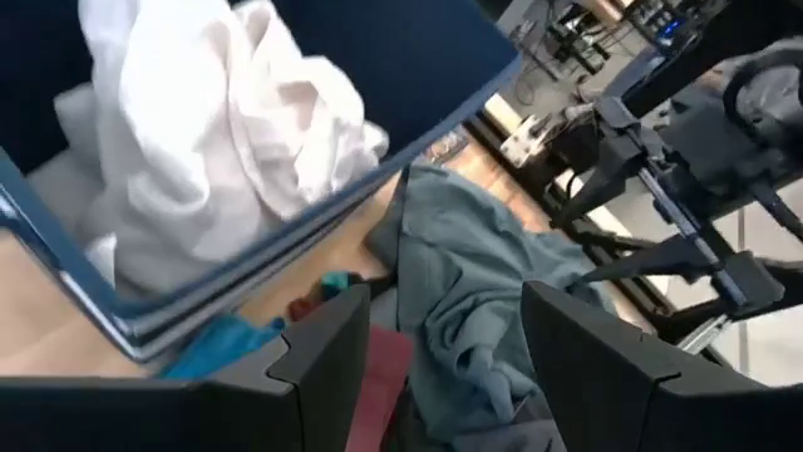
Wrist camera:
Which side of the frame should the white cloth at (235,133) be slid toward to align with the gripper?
Right.

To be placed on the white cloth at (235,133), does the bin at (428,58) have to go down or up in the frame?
Down.

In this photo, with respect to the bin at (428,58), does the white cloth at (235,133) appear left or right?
Left.

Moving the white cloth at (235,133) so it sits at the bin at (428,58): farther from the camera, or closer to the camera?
Farther.

